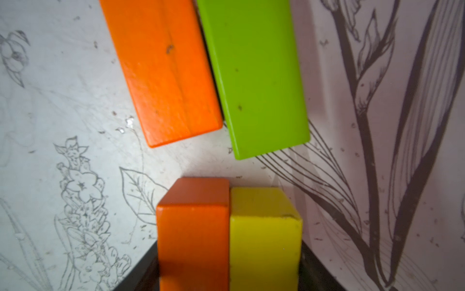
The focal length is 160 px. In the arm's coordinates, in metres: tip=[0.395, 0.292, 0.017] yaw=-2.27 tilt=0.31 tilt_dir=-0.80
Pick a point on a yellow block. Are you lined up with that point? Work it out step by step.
Yellow block: pixel (265, 222)
Going straight down, the gripper lands at: (228, 228)
Gap right in the image ≈ 0.014 m
Gap up in the image ≈ 0.026 m
Image right, in the arm's axes = (cos(yaw), sin(yaw)) = (cos(-2.27), sin(-2.27)) = (-0.644, -0.765)
Image up, in the arm's axes = (-sin(yaw), cos(yaw)) = (0.765, -0.644)
Move = gap right * image right + gap up * image up = 0.014 * (-0.644, -0.765) + 0.026 * (0.765, -0.644) = (0.011, -0.027) m
Target = tip + move = (0.395, 0.292) + (0.011, -0.027) = (0.406, 0.265) m
Distance to move = sqrt(0.011^2 + (-0.027)^2) = 0.029 m
Lined up (within 0.02 m)? 0.029 >= 0.02, so no
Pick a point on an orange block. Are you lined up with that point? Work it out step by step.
Orange block: pixel (154, 28)
Going straight down, the gripper lands at: (228, 228)
Gap right in the image ≈ -0.026 m
Gap up in the image ≈ 0.092 m
Image right, in the arm's axes = (cos(yaw), sin(yaw)) = (cos(-2.27), sin(-2.27)) = (-0.644, -0.765)
Image up, in the arm's axes = (-sin(yaw), cos(yaw)) = (0.765, -0.644)
Move = gap right * image right + gap up * image up = -0.026 * (-0.644, -0.765) + 0.092 * (0.765, -0.644) = (0.087, -0.039) m
Target = tip + move = (0.395, 0.292) + (0.087, -0.039) = (0.482, 0.253) m
Distance to move = sqrt(0.087^2 + (-0.039)^2) = 0.095 m
Lined up (within 0.02 m)? 0.095 >= 0.02, so no
